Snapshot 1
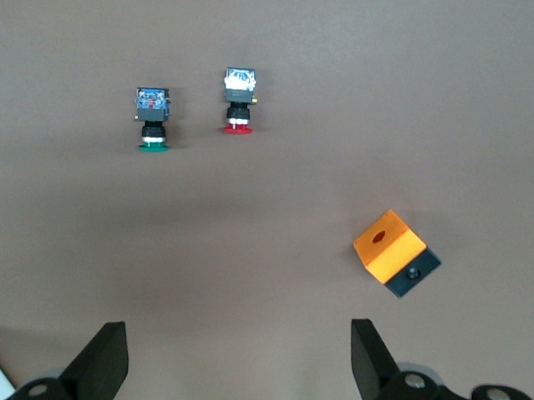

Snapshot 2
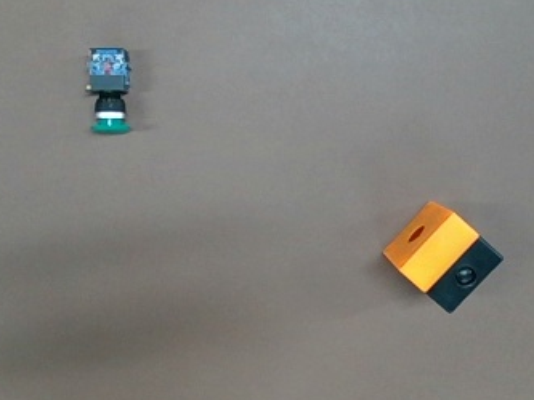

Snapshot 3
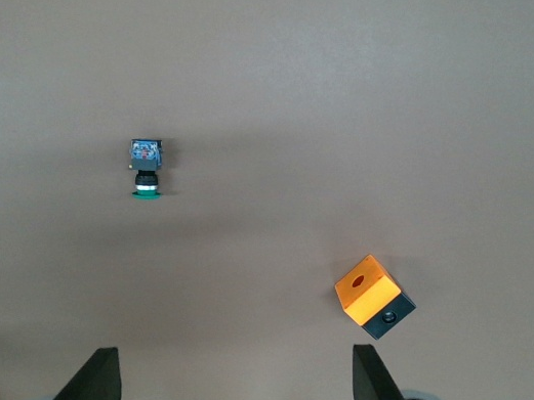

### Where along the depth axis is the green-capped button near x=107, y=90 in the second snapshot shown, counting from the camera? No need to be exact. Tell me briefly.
About 58cm from the camera.

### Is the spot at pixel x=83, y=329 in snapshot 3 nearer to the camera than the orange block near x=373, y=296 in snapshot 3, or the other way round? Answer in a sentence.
The orange block near x=373, y=296 in snapshot 3 is in front.

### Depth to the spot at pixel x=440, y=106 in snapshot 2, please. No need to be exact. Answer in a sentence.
It's about 62cm away.

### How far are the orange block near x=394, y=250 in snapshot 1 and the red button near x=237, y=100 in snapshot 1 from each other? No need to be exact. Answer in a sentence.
They're about 26cm apart.

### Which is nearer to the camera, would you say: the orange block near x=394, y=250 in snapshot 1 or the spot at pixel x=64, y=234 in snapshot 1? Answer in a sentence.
The nearer one is the orange block near x=394, y=250 in snapshot 1.

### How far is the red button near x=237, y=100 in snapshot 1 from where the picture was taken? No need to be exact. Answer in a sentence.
Its depth is about 45cm.

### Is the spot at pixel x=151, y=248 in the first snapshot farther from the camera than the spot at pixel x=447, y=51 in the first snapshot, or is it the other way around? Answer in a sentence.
The spot at pixel x=151, y=248 in the first snapshot is the farther one.

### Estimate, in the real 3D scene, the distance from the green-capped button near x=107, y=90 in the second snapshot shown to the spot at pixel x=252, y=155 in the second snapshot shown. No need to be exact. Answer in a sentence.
My estimate is 15cm.

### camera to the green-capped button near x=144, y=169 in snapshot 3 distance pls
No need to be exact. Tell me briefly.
Depth: 51cm.

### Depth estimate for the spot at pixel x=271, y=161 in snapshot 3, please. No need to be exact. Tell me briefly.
Close to 54cm.

